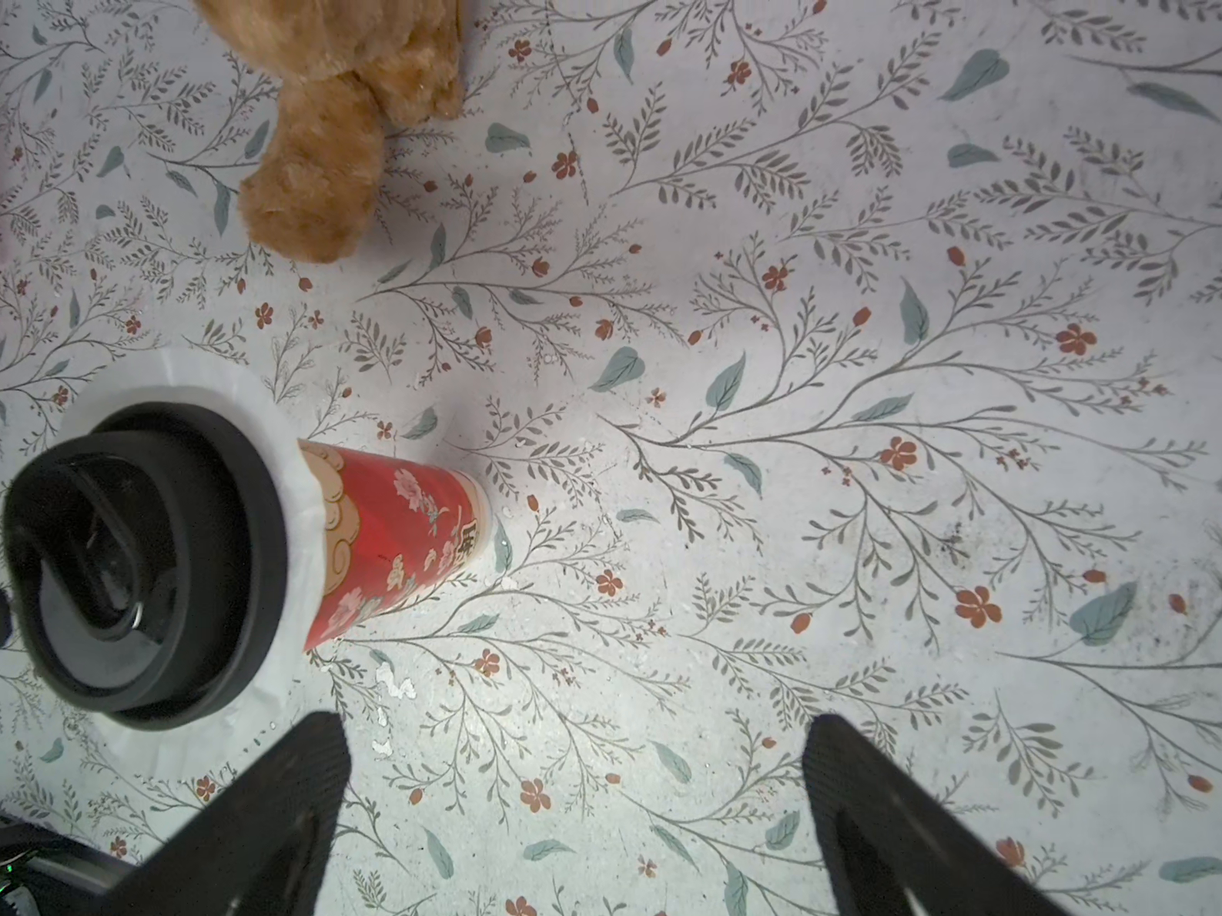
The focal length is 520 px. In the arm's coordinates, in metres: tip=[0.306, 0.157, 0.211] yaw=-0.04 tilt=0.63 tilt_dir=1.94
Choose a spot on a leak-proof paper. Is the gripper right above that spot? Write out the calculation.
Leak-proof paper: at (293, 559)
Going straight down, the gripper lands at: (677, 590)
Offset right in the image ≈ -0.095 m
Offset up in the image ≈ 0.026 m
Image right, in the arm's axes = (cos(yaw), sin(yaw)) = (cos(-0.04), sin(-0.04)) = (0.999, -0.040)
Image up, in the arm's axes = (-sin(yaw), cos(yaw)) = (0.040, 0.999)
Move = offset right × image right + offset up × image up = -0.095 × (0.999, -0.040) + 0.026 × (0.040, 0.999) = (-0.094, 0.030) m
Goal = tip + move = (0.306, 0.157) + (-0.094, 0.030) = (0.212, 0.187) m
Length of the move = √((-0.094)² + 0.030²) = 0.099 m
Lined up (within 0.02 m)? 0.099 ≥ 0.02, so no
